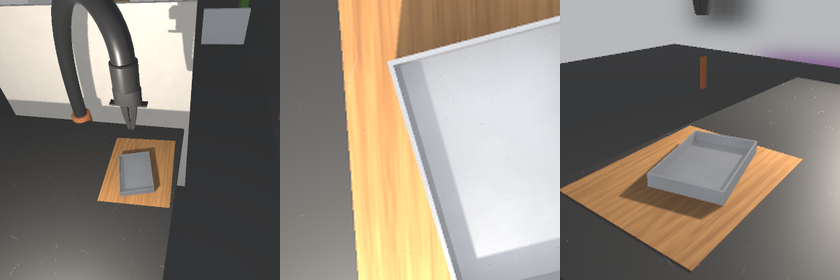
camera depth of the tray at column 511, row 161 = 13.6 in
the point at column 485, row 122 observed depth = 13.6 in
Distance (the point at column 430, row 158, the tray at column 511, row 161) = 2.2 in
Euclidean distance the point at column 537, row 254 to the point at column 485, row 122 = 3.9 in
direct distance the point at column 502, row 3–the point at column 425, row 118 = 3.6 in
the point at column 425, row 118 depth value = 13.9 in
